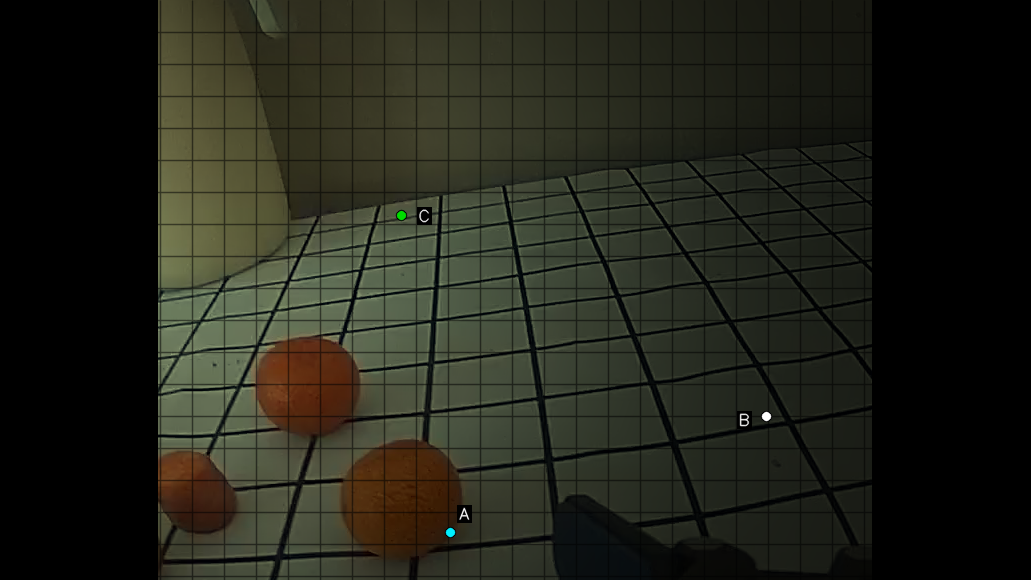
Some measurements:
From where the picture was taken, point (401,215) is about 0.529 metres away.
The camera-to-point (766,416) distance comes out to 0.276 metres.
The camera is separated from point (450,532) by 0.227 metres.
